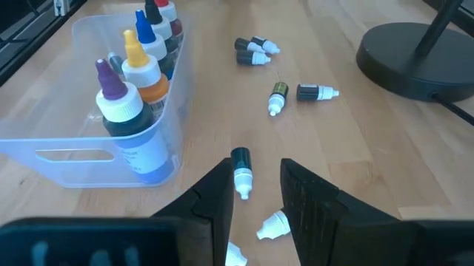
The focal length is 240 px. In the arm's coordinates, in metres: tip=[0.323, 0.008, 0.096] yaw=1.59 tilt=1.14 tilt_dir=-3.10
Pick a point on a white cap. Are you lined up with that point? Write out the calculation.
White cap: at (275, 228)
Going straight down, the gripper lands at: (255, 252)
Gap right in the image ≈ 0.015 m
Gap up in the image ≈ 0.013 m
Image right, in the arm's axes = (cos(yaw), sin(yaw)) = (cos(1.59), sin(1.59)) = (-0.019, 1.000)
Image up, in the arm's axes = (-sin(yaw), cos(yaw)) = (-1.000, -0.019)
Move = gap right * image right + gap up * image up = 0.015 * (-0.019, 1.000) + 0.013 * (-1.000, -0.019) = (-0.013, 0.015) m
Target = tip + move = (0.323, 0.008) + (-0.013, 0.015) = (0.310, 0.023) m
Distance to move = sqrt((-0.013)^2 + 0.015^2) = 0.01985 m
Lined up (within 0.02 m)? 0.01985 < 0.02, so yes
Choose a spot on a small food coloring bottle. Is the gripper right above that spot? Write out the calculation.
Small food coloring bottle: at (277, 99)
Going straight down, the gripper lands at: (255, 252)
Gap right in the image ≈ 0.032 m
Gap up in the image ≈ 0.157 m
Image right, in the arm's axes = (cos(yaw), sin(yaw)) = (cos(1.59), sin(1.59)) = (-0.019, 1.000)
Image up, in the arm's axes = (-sin(yaw), cos(yaw)) = (-1.000, -0.019)
Move = gap right * image right + gap up * image up = 0.032 * (-0.019, 1.000) + 0.157 * (-1.000, -0.019) = (-0.158, 0.029) m
Target = tip + move = (0.323, 0.008) + (-0.158, 0.029) = (0.165, 0.037) m
Distance to move = sqrt((-0.158)^2 + 0.029^2) = 0.161 m
Lined up (within 0.02 m)? 0.161 >= 0.02, so no
